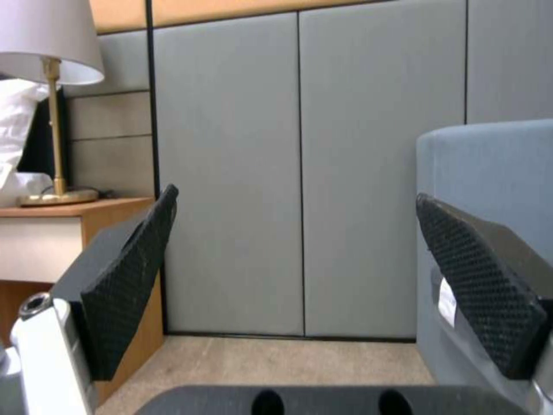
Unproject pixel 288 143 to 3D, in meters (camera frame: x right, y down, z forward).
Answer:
(0.037, -0.176, 1.016)

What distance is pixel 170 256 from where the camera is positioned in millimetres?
1105

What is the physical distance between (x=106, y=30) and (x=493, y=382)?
1407 millimetres

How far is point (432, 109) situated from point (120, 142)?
115.2 centimetres

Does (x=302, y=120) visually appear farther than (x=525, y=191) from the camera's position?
Yes

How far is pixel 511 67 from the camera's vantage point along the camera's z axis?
0.913 metres

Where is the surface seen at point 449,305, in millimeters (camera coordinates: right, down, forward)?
(382, 162, 620)

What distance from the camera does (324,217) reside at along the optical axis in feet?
3.362

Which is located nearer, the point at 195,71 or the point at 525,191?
the point at 525,191

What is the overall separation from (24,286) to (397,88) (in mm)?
1371

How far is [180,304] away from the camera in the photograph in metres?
1.125

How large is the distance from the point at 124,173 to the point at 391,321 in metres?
1.109

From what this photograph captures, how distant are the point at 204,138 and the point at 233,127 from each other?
0.116 metres

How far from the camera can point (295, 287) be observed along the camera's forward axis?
3.497 feet

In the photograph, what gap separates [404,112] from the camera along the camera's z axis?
3.149 feet

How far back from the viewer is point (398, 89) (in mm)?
957

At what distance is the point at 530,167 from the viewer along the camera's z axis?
75.1cm

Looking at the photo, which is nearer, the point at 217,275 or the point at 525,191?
the point at 525,191

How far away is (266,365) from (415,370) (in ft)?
1.586

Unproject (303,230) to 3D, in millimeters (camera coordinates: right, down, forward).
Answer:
(96, 61, 1040)

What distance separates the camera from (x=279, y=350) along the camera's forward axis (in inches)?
40.50
